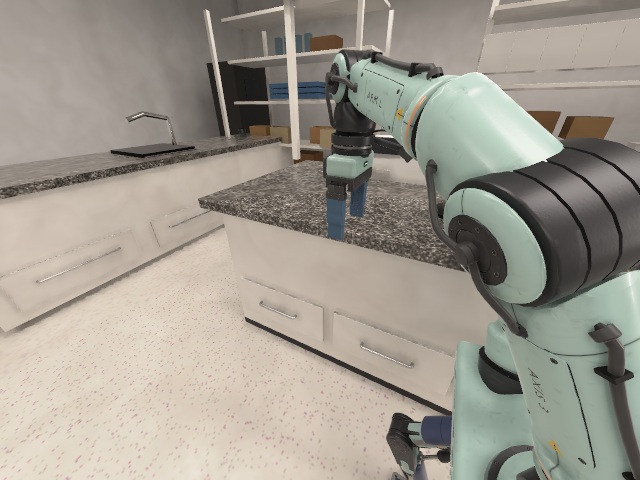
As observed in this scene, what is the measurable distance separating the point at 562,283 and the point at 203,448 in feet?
4.810

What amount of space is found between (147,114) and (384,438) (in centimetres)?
317.9

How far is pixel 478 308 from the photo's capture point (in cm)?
87.1

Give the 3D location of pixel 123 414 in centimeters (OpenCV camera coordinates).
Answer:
(-97.5, 86.5, 120.1)

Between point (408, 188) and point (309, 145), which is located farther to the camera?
point (309, 145)

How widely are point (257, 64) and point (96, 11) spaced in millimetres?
2154

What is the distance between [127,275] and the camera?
2.187m

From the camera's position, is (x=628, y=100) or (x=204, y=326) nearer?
(x=204, y=326)

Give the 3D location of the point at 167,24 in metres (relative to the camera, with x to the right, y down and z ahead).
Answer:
(-2.508, -3.544, 3.983)

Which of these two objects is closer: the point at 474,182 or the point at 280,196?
the point at 474,182

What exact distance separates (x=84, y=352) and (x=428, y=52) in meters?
5.536

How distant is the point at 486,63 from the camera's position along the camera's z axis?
2181 millimetres

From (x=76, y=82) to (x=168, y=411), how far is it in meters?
4.330

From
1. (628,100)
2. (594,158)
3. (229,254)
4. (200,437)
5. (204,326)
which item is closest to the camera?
(594,158)

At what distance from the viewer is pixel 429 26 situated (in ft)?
12.522

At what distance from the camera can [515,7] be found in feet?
6.317

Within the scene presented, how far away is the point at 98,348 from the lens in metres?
1.529

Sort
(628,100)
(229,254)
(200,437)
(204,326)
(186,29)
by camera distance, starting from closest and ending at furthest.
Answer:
(200,437), (204,326), (229,254), (628,100), (186,29)

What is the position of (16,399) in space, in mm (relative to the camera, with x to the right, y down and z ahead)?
(-1586, 834, 1266)

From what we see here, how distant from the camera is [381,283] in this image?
102.1 cm

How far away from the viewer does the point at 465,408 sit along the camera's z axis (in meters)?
0.484

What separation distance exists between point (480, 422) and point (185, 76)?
585.6 cm

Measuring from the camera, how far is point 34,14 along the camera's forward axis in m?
2.791
